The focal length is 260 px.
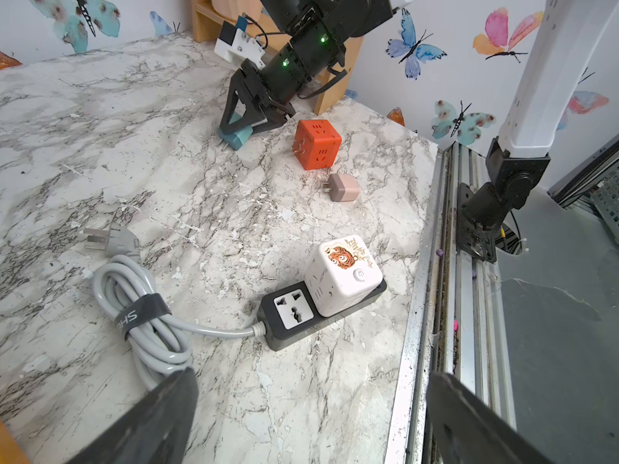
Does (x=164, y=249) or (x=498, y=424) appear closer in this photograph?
(x=498, y=424)

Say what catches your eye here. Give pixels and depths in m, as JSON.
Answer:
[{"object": "tabletop", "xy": [56, 141], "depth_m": 0.353}, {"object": "red socket cube", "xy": [317, 144], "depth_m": 0.430}]

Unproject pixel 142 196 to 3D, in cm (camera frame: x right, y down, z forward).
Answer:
(-21.6, -4.3, 33.9)

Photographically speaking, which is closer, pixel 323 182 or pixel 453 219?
pixel 323 182

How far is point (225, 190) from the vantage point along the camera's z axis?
1.260ft

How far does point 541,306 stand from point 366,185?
1.102 feet

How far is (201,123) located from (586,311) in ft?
2.379

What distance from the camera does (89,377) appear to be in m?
0.219

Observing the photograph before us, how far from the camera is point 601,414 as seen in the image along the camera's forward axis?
32.7 centimetres

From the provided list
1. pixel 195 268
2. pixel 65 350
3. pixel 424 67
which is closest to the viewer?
pixel 65 350

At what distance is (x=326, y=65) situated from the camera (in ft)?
1.185

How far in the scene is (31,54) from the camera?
43.5 cm

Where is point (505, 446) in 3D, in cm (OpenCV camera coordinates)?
(4.6, 4.7, 5.9)

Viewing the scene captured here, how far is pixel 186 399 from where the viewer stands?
0.093 meters

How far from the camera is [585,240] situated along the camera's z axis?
0.578 meters

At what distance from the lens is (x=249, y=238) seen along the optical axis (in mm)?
346

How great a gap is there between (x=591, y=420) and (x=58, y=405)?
22.29 inches

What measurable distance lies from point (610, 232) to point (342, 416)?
2.679 feet
